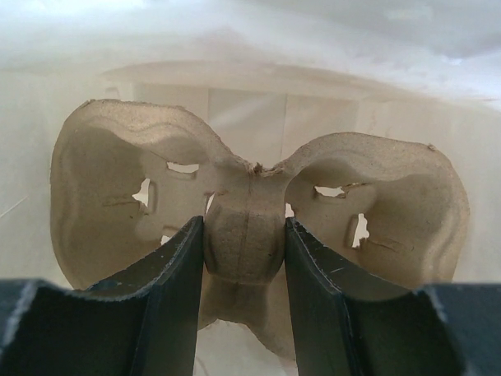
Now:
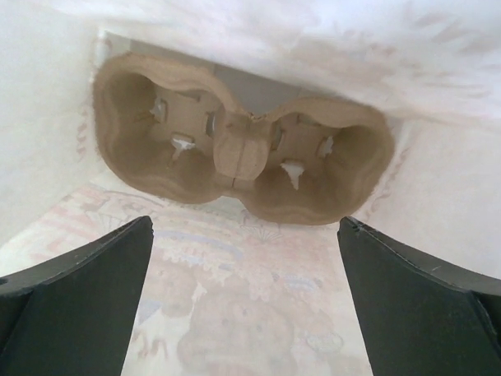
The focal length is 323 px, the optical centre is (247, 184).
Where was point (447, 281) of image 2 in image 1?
on the gripper
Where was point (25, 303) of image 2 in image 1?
on the gripper
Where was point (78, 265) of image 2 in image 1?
on the gripper
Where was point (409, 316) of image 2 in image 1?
on the gripper
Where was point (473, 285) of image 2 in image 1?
on the gripper
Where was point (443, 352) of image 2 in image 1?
on the gripper
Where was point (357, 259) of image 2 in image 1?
on the gripper
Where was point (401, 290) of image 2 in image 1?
on the gripper
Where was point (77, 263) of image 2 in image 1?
on the gripper
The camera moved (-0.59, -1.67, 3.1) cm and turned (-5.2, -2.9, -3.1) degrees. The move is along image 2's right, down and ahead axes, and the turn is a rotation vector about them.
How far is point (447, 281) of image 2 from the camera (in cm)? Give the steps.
Same point in image 1: it moves with the camera, so can't triangulate
Estimated depth ≈ 7.3 cm
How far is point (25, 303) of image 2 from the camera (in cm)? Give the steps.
Same point in image 1: it moves with the camera, so can't triangulate
Estimated depth ≈ 6.5 cm
